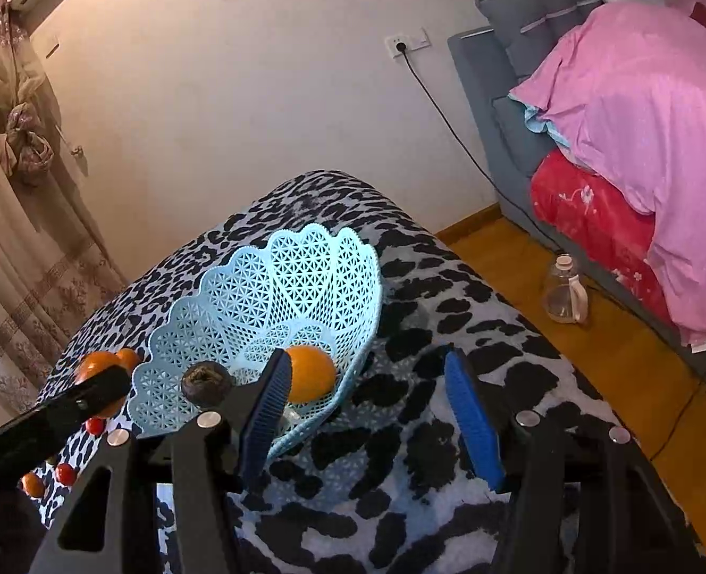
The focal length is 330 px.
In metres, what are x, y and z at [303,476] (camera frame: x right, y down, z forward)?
(-0.030, 0.111, 0.167)

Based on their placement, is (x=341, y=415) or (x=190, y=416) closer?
(x=341, y=415)

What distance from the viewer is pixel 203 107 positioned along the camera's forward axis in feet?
3.268

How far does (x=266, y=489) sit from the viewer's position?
6.60 inches

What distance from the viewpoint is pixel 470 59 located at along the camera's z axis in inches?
38.33

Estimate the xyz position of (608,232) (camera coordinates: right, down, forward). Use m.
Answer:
(0.730, -0.150, 0.718)

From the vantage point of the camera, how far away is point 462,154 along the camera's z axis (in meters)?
1.265

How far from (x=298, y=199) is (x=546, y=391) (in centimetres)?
43.7

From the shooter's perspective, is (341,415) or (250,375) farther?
(250,375)

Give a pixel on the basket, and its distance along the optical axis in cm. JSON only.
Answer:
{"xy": [284, 287], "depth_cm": 29.0}

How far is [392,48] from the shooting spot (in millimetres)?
1005

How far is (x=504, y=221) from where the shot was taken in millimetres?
1407

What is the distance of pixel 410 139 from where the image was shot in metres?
1.204

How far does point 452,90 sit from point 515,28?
0.393 meters

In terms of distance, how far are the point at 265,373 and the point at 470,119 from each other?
1.415 m

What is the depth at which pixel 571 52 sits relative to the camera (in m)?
0.718

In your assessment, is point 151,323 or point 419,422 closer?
point 419,422

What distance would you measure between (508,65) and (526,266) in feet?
2.663
